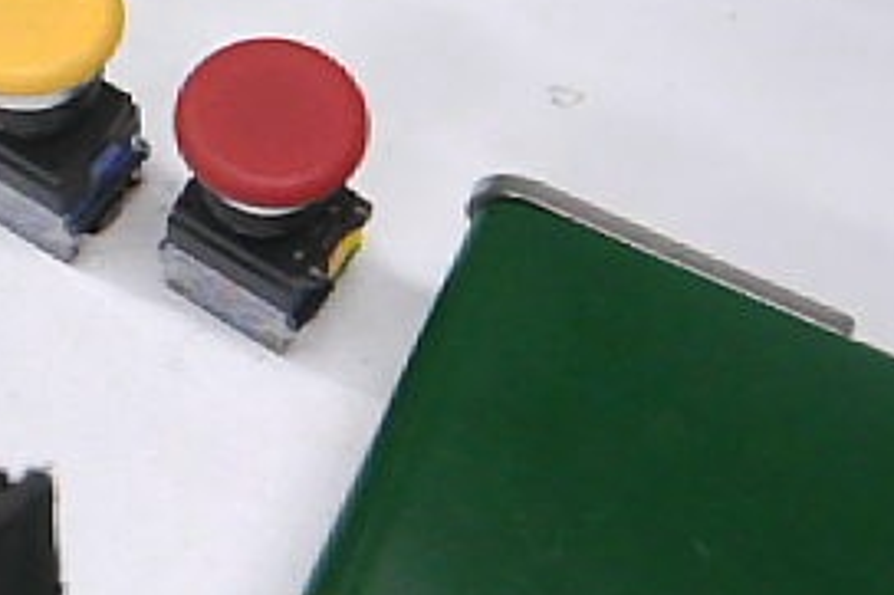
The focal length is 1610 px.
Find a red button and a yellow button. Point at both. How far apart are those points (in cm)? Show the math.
Red button: at (271, 119), depth ≈ 31.5 cm
Yellow button: at (21, 11), depth ≈ 31.6 cm
Gap across the image ≈ 5.3 cm
Depth gap = 31.6 - 31.5 = 0.1 cm
Total distance = √(gap across the image² + depth gap²) = √(5.3² + 0.1²) = 5.3 cm
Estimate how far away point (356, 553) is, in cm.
28.6
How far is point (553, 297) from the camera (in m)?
0.316
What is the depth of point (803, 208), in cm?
41.8
